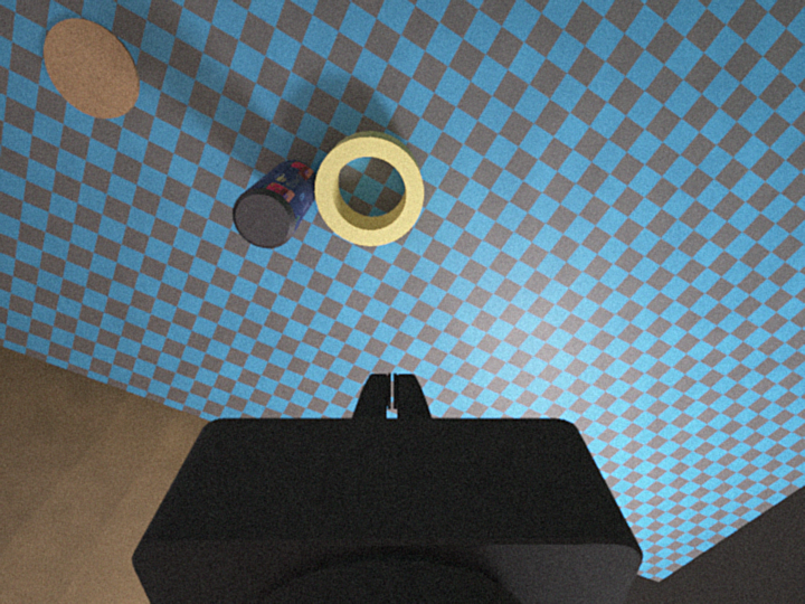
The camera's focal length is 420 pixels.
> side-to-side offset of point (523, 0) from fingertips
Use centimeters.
12.3 centimeters to the right
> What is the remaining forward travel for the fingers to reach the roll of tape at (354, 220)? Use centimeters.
31.8 centimeters
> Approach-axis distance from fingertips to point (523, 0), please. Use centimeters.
34.4 centimeters
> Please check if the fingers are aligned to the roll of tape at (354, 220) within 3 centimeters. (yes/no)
no
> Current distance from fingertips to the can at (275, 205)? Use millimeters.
235 millimeters
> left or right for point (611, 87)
right
